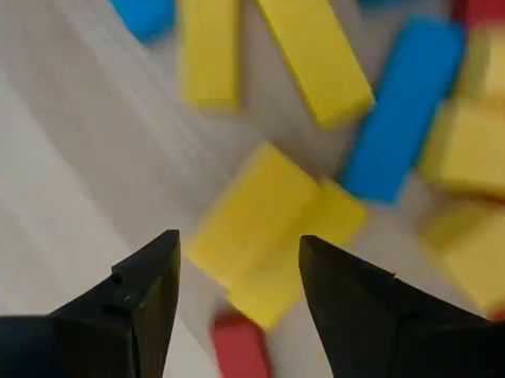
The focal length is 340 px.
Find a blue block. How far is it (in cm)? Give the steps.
Pixel: (420, 71)
Edges: (365, 199), (442, 22)
Size in pixels = √((442 − 365)² + (199 − 22)²) = 193 px
Real size ≈ 7.6 cm
Distance from the camera = focal length × real size ÷ size in pixels = 340 × 7.6 ÷ 193 = 13.4 cm
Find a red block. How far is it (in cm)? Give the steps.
Pixel: (237, 335)
Edges: (216, 352), (265, 343)
Size in pixels = √((265 − 216)² + (352 − 343)²) = 50 px
Real size ≈ 2.5 cm
Distance from the camera = focal length × real size ÷ size in pixels = 340 × 2.5 ÷ 50 = 17.0 cm
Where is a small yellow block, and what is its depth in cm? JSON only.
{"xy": [486, 254], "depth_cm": 13.0}
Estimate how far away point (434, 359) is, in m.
0.052
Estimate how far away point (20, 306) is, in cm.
20.2
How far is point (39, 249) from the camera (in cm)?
19.4
